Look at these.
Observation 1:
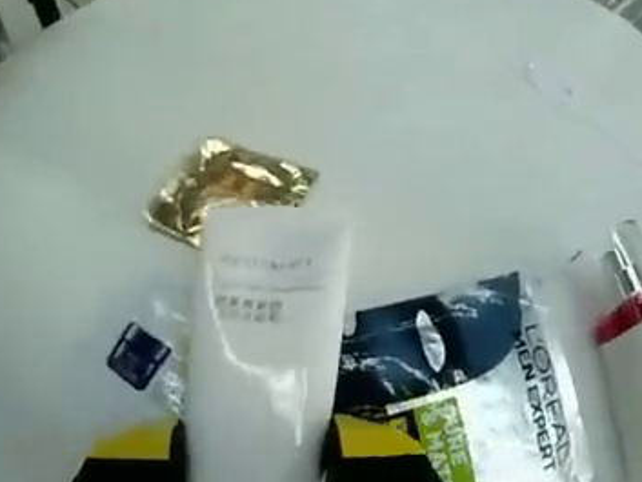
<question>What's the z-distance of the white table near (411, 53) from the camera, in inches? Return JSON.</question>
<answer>{"estimate_in": 10.5}</answer>
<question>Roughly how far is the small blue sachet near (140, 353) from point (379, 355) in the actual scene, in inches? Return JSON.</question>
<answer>{"estimate_in": 3.7}</answer>
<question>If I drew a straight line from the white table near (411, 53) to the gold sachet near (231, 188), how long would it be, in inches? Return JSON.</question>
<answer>{"estimate_in": 7.3}</answer>
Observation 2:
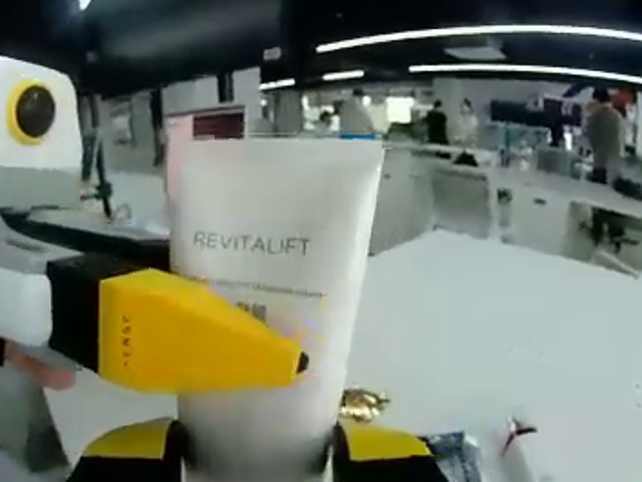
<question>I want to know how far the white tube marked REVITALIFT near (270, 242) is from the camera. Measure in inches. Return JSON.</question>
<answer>{"estimate_in": 3.4}</answer>
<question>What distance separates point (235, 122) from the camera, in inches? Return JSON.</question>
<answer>{"estimate_in": 25.4}</answer>
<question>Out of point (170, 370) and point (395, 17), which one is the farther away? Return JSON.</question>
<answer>{"estimate": "point (395, 17)"}</answer>
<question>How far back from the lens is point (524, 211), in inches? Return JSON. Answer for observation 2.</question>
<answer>{"estimate_in": 85.7}</answer>
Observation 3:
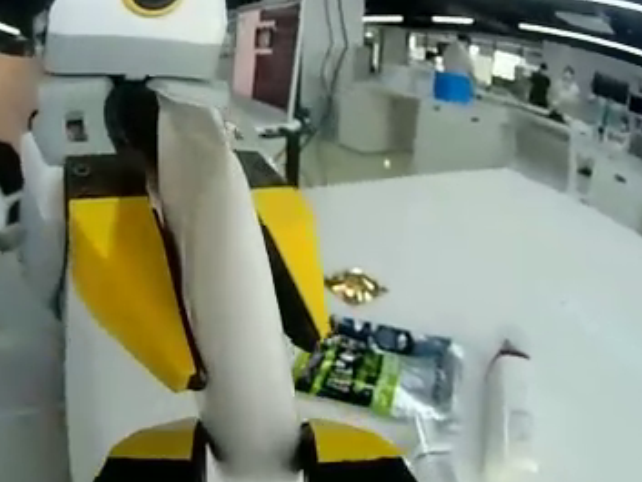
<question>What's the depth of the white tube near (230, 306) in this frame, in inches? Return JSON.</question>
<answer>{"estimate_in": 3.0}</answer>
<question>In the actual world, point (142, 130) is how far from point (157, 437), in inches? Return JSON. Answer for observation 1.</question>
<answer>{"estimate_in": 7.0}</answer>
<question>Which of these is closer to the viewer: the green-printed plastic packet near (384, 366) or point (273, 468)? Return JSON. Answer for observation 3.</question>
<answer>{"estimate": "point (273, 468)"}</answer>
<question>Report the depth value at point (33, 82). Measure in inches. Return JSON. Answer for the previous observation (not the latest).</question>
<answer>{"estimate_in": 4.5}</answer>
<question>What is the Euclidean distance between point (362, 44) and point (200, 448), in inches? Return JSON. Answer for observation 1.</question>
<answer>{"estimate_in": 11.0}</answer>
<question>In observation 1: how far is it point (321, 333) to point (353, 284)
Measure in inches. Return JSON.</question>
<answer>{"estimate_in": 1.9}</answer>
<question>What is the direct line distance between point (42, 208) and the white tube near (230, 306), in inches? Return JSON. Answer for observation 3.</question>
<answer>{"estimate_in": 2.8}</answer>
